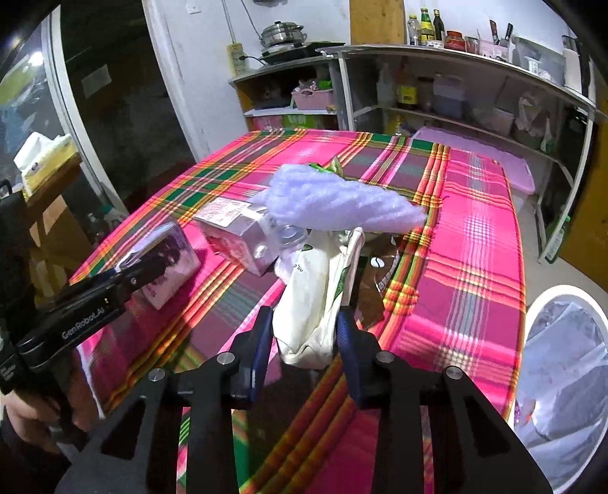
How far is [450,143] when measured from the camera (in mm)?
741

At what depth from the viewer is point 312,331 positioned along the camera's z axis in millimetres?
107

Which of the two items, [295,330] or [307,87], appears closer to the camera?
[295,330]

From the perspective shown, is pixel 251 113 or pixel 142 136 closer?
pixel 251 113

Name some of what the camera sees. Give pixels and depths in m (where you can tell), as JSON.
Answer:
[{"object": "plastic liner", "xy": [562, 365]}, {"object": "white crumpled paper bag", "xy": [315, 301], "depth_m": 0.116}, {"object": "tissue box", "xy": [43, 156]}]

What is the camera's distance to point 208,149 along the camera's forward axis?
1.234 meters

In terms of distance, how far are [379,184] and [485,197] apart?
0.470ft

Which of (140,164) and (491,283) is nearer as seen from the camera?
(491,283)

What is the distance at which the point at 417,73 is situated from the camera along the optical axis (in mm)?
763

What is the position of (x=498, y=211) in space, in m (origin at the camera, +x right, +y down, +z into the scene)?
(0.229, -0.052, 0.198)

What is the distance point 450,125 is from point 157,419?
1285 millimetres

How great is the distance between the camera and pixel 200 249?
9.85 inches

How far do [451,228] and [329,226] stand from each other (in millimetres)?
143

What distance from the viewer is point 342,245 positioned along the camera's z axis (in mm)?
139

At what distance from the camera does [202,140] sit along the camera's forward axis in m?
1.187

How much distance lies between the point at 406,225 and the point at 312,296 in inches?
3.19

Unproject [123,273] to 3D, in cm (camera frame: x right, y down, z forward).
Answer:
(-13.0, 1.3, 13.4)

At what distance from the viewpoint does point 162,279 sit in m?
0.187
